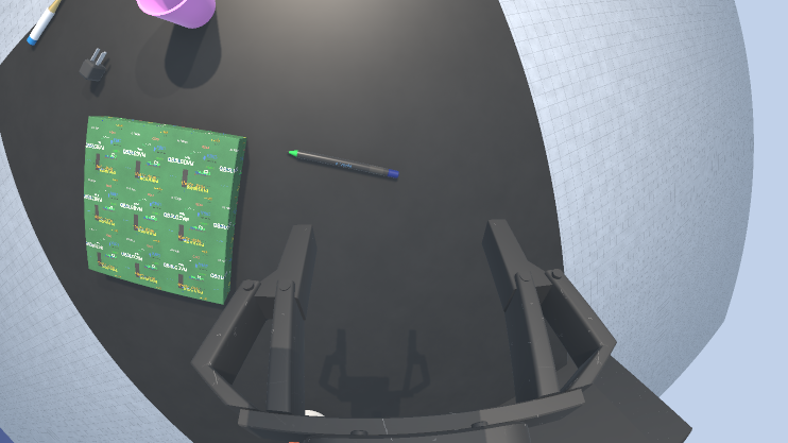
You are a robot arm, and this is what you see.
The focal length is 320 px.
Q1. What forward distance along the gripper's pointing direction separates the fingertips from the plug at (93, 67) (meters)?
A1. The plug at (93, 67) is 0.22 m ahead.

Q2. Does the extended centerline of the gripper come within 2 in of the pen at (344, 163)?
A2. no

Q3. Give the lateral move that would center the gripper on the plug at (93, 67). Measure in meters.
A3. It's 0.38 m to the left.

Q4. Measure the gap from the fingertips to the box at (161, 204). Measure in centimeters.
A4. 33 cm, roughly.

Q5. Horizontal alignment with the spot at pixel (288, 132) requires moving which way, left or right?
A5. The spot at pixel (288, 132)? left.

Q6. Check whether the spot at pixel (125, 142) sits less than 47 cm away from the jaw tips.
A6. yes

